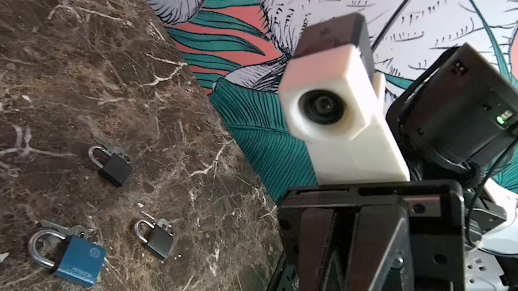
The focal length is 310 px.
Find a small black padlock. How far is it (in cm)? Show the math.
Position in the image: (156, 240)
Opposite edges: (137, 221), (171, 249)
Span in pixels = √((171 - 137)² + (249 - 221)²) = 44 px
Physical span ≈ 5.2 cm
Distance from the camera = focal length · physical span / span in pixels = 310 · 5.2 / 44 = 36.6 cm
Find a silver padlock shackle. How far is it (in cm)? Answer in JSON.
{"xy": [38, 257], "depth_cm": 26.3}
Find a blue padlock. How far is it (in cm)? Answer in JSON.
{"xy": [81, 265], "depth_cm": 28.4}
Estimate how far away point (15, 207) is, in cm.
27.2
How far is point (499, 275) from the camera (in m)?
0.394
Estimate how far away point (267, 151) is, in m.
0.741
